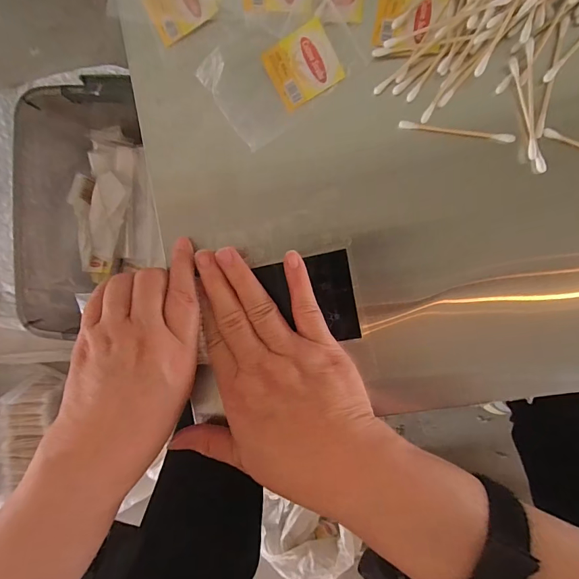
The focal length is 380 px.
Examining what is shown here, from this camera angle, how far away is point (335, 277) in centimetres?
26.4

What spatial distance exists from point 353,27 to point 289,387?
23.2 cm

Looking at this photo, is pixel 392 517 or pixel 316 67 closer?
pixel 392 517

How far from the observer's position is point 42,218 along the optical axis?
2.032 ft

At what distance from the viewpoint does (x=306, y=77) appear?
0.823 ft

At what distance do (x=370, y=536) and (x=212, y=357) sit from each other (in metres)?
0.138

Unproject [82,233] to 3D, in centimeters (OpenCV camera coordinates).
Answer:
(-36.4, -9.8, 67.5)

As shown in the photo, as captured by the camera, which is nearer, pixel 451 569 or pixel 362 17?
pixel 451 569

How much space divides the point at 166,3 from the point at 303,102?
0.113 m

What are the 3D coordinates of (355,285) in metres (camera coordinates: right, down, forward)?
(0.045, -0.003, 0.263)

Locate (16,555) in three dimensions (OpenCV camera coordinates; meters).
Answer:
(-0.139, 0.136, 0.196)

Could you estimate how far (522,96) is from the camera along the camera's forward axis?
0.238 m

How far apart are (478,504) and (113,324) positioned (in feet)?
0.759

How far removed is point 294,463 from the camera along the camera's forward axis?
0.736ft

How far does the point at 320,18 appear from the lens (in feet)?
0.796

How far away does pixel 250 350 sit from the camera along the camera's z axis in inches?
9.67

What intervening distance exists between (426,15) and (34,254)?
0.613m

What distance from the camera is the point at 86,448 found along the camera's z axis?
0.217 m

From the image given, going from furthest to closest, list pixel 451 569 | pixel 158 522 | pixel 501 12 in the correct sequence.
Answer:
pixel 158 522, pixel 501 12, pixel 451 569

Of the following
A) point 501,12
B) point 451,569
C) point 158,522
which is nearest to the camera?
point 451,569

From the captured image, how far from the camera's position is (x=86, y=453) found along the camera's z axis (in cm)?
21.6

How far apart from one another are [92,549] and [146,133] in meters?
0.264

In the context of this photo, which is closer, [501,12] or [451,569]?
[451,569]
